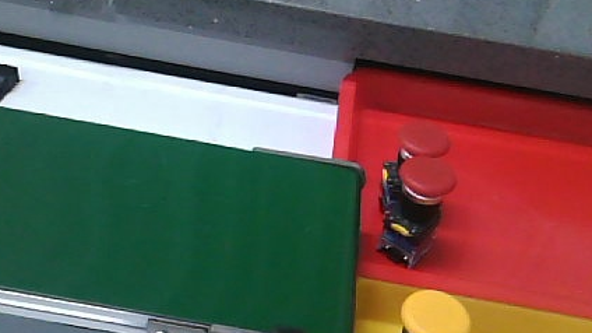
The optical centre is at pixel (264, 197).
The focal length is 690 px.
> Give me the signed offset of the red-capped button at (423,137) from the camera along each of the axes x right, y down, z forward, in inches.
4.5, -1.7, 19.4
